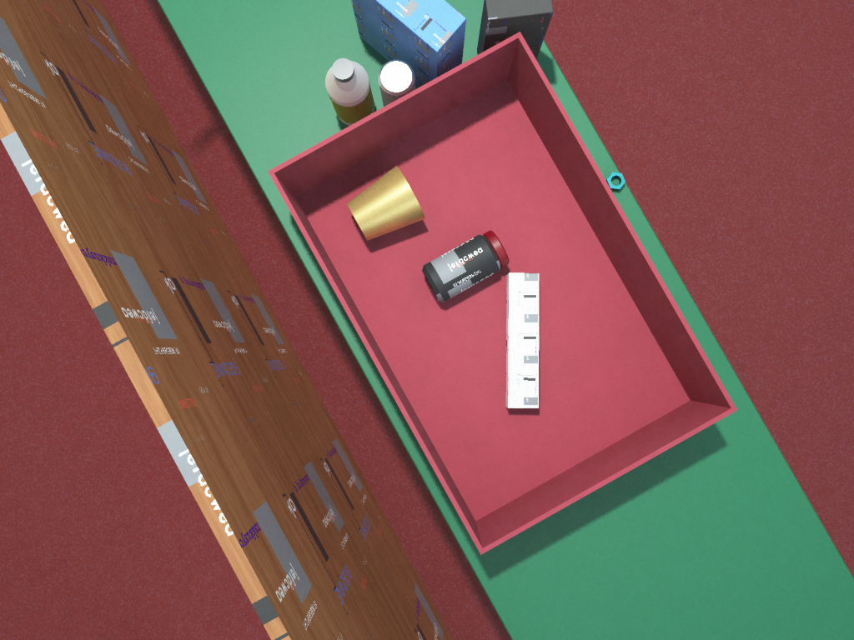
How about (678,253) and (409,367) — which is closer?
(409,367)

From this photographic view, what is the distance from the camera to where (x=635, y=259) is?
1103 mm

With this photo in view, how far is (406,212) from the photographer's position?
1155 mm

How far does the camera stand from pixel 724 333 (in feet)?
6.31

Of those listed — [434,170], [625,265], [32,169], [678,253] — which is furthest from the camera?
[678,253]

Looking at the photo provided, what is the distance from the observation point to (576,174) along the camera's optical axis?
1152 mm

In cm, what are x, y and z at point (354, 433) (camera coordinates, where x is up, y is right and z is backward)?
(-28.3, -17.9, -192.2)

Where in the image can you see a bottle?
(349, 91)

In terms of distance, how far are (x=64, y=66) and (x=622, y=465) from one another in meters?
1.09

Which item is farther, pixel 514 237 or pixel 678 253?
pixel 678 253

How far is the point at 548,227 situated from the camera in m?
1.23

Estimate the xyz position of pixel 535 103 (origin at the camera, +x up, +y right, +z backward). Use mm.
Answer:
(326, 162, -1162)

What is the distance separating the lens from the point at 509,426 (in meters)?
1.22

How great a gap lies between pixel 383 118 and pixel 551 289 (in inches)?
14.76

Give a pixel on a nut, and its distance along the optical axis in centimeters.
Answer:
(619, 178), 122.8 centimeters

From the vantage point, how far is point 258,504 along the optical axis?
1022 millimetres

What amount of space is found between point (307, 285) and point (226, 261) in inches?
10.88

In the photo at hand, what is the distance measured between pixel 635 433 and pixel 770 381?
0.89 meters

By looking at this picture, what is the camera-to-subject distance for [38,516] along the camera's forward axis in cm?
192.0
